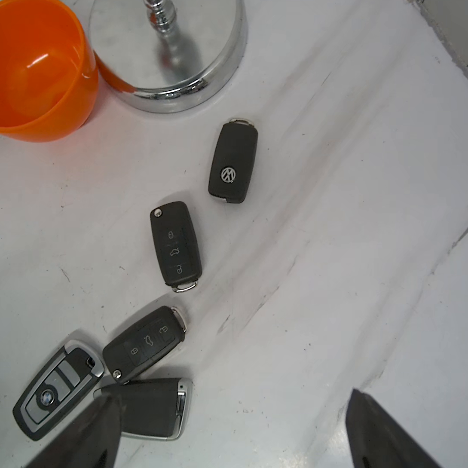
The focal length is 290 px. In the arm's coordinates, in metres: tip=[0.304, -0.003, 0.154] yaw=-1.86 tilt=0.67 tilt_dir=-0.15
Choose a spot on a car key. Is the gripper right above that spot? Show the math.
Car key: pixel (140, 346)
Spot straight below the gripper: (254, 350)
Error right in the picture ≈ -0.089 m
Error up in the picture ≈ 0.004 m
Picture right, in the arm's axes = (cos(yaw), sin(yaw)) = (cos(-1.86), sin(-1.86)) = (-0.285, -0.958)
Picture up, in the arm's axes = (-sin(yaw), cos(yaw)) = (0.958, -0.285)
Move = error right × picture right + error up × picture up = -0.089 × (-0.285, -0.958) + 0.004 × (0.958, -0.285) = (0.029, 0.084) m
New position = tip + move = (0.304, -0.003) + (0.029, 0.084) = (0.333, 0.081) m
Distance to move = √(0.029² + 0.084²) = 0.089 m
Lined up (within 0.02 m)? 0.089 ≥ 0.02, so no
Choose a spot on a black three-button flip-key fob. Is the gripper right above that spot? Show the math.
Black three-button flip-key fob: pixel (232, 167)
Spot straight below the gripper: (254, 350)
Error right in the picture ≈ -0.018 m
Error up in the picture ≈ 0.140 m
Picture right, in the arm's axes = (cos(yaw), sin(yaw)) = (cos(-1.86), sin(-1.86)) = (-0.285, -0.958)
Picture up, in the arm's axes = (-sin(yaw), cos(yaw)) = (0.958, -0.285)
Move = error right × picture right + error up × picture up = -0.018 × (-0.285, -0.958) + 0.140 × (0.958, -0.285) = (0.139, -0.023) m
New position = tip + move = (0.304, -0.003) + (0.139, -0.023) = (0.443, -0.026) m
Distance to move = √(0.139² + (-0.023)²) = 0.141 m
Lined up (within 0.02 m)? 0.141 ≥ 0.02, so no
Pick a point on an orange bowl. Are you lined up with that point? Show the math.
Orange bowl: pixel (26, 78)
Spot straight below the gripper: (254, 350)
Error right in the picture ≈ -0.206 m
Error up in the picture ≈ 0.222 m
Picture right, in the arm's axes = (cos(yaw), sin(yaw)) = (cos(-1.86), sin(-1.86)) = (-0.285, -0.958)
Picture up, in the arm's axes = (-sin(yaw), cos(yaw)) = (0.958, -0.285)
Move = error right × picture right + error up × picture up = -0.206 × (-0.285, -0.958) + 0.222 × (0.958, -0.285) = (0.271, 0.134) m
New position = tip + move = (0.304, -0.003) + (0.271, 0.134) = (0.575, 0.131) m
Distance to move = √(0.271² + 0.134²) = 0.302 m
Lined up (within 0.02 m)? 0.302 ≥ 0.02, so no
